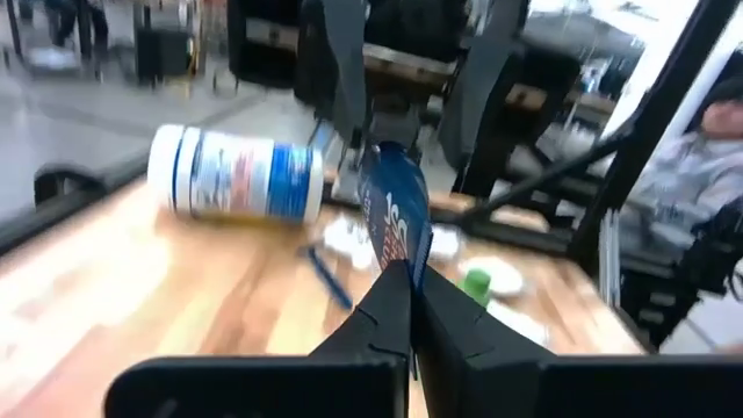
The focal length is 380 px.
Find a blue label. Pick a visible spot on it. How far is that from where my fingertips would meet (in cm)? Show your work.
Where the fingertips would meet: pixel (409, 278), depth ~ 11.0 cm
Blue label: pixel (293, 157), depth ~ 49.7 cm
Ahead = object depth - fingertip depth = 49.7 - 11.0 = 38.7 cm
Right of the fingertips ~ -11.8 cm
Down from the fingertips ~ -9.2 cm
Straight-line distance = sqrt(ahead**2 + right**2 + down**2) = sqrt(38.7**2 + (-11.8)**2 + (-9.2)**2) = 41.5 cm
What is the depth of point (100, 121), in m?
2.76
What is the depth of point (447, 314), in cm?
7.4
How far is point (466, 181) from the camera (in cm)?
97.1
